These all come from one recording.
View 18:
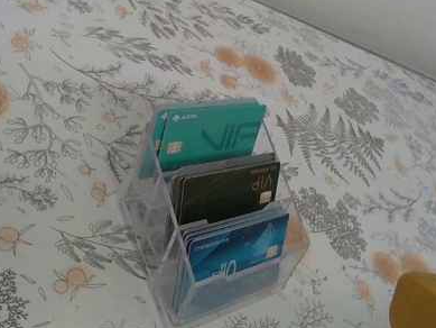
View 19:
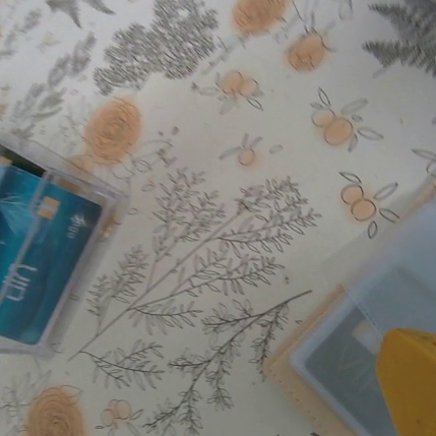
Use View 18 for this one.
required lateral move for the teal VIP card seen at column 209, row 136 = right
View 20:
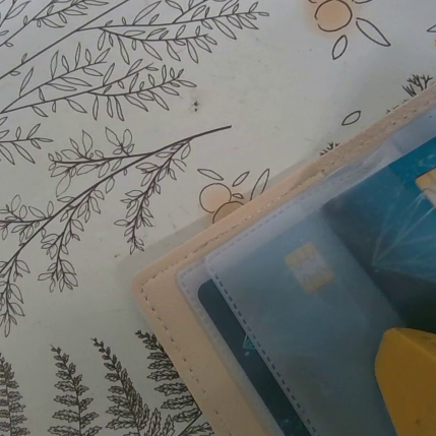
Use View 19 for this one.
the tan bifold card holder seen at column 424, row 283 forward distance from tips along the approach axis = 5.4 cm
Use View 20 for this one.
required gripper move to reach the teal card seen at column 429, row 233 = 5.6 cm right / 2.6 cm up / 1.0 cm forward
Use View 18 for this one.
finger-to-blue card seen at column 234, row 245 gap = 19.7 cm
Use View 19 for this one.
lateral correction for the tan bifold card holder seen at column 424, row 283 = right
